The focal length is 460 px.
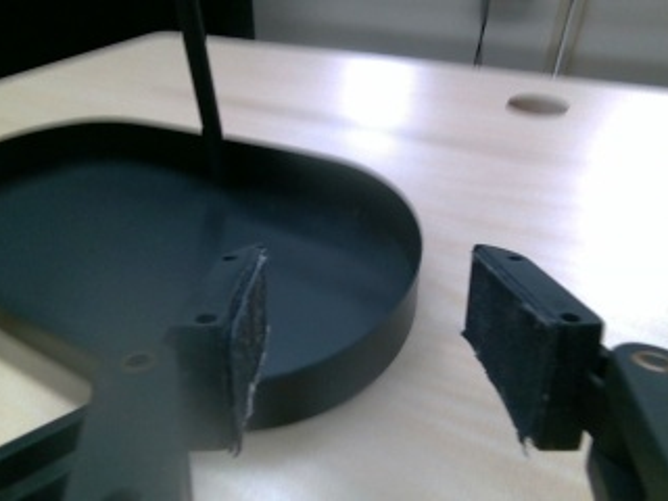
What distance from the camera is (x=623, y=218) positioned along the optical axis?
0.827ft

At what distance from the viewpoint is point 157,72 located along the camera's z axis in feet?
1.663

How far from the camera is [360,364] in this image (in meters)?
0.160

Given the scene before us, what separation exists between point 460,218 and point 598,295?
81 mm

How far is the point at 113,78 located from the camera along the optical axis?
495 millimetres

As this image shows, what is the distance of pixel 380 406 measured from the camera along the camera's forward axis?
0.546 ft

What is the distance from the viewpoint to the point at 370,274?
218mm

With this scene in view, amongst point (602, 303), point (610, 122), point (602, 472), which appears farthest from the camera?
point (610, 122)

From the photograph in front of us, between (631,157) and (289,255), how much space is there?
0.792ft

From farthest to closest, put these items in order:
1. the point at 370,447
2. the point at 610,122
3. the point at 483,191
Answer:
the point at 610,122, the point at 483,191, the point at 370,447

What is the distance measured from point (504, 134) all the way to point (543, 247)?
136 mm

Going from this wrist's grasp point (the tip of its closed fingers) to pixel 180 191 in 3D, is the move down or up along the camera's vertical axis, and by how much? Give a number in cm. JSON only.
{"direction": "up", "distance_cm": 4.5}

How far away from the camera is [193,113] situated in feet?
1.316

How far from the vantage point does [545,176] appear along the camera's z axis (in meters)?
0.290

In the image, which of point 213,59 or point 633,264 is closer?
point 633,264

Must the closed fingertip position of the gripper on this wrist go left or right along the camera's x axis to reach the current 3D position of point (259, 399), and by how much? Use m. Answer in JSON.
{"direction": "left", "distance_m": 0.032}

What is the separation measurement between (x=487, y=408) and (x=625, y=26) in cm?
131.2

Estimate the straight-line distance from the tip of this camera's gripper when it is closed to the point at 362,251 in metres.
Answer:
0.119

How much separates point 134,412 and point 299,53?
55.1 centimetres

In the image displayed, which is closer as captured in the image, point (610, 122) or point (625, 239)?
point (625, 239)

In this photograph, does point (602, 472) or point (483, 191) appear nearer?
point (602, 472)

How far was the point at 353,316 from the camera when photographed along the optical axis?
0.648 feet

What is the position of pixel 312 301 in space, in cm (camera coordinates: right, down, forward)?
(-1.0, 2.3, 20.6)

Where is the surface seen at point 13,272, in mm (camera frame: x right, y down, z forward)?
(-167, 11, 233)

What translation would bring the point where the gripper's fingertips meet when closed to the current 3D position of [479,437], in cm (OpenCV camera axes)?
(4.2, 5.7, 4.3)

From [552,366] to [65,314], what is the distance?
210mm

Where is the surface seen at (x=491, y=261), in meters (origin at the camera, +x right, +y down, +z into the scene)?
(0.030, 0.002, 0.088)
